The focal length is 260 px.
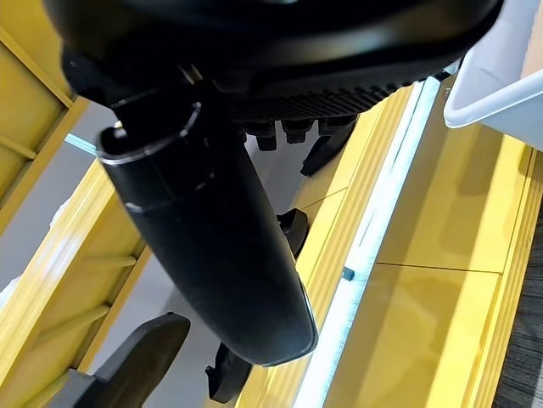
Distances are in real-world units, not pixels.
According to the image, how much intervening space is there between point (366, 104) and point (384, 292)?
81.8cm

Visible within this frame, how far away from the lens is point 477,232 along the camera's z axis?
0.61 m

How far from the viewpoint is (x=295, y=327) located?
0.08 metres

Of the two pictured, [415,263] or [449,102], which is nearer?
[449,102]

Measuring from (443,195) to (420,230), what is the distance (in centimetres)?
12.3

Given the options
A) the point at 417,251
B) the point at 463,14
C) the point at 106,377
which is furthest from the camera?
the point at 417,251

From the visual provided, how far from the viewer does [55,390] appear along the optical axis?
55.3 centimetres

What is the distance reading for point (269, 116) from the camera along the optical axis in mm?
71

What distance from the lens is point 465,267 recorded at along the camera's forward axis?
0.59m

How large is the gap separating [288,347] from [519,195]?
29.10 inches

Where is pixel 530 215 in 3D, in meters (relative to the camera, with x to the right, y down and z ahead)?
(0.546, 0.009, 0.526)

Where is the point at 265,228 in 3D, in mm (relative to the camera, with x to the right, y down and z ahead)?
(-1, 4, 63)

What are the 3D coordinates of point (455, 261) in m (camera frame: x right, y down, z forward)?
(0.454, 0.123, 0.624)

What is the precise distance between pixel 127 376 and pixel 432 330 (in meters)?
0.70

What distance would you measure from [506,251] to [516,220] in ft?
0.24

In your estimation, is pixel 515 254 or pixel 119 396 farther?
pixel 515 254

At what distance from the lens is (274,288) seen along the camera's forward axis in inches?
2.65

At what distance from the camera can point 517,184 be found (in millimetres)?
577

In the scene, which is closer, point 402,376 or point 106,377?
point 106,377

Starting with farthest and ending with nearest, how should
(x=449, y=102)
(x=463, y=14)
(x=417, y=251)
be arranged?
1. (x=417, y=251)
2. (x=449, y=102)
3. (x=463, y=14)

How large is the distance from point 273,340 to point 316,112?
6.6cm

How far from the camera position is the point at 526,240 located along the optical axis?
0.52 metres

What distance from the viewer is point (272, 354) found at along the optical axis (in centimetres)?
7.8
